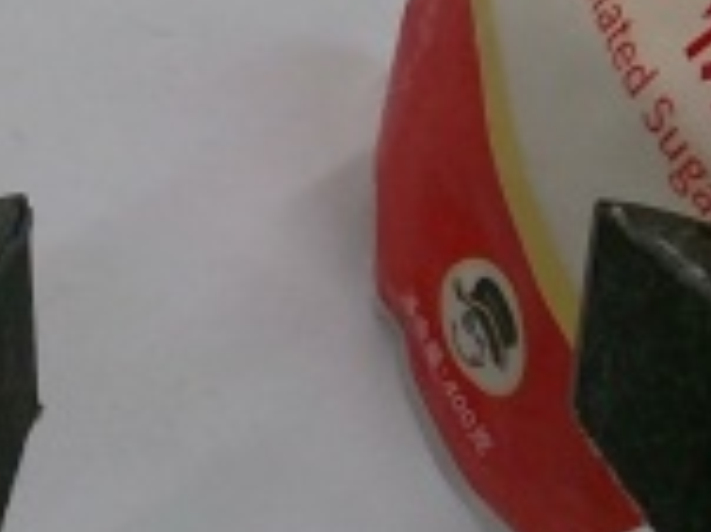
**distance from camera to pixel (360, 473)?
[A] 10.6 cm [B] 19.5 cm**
B

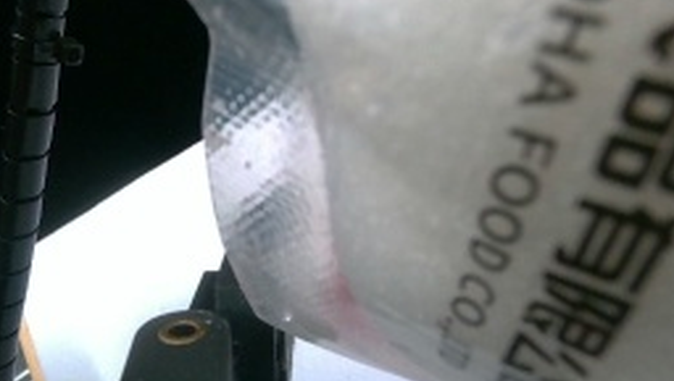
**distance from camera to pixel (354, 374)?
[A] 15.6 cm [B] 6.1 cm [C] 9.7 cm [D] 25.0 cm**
D

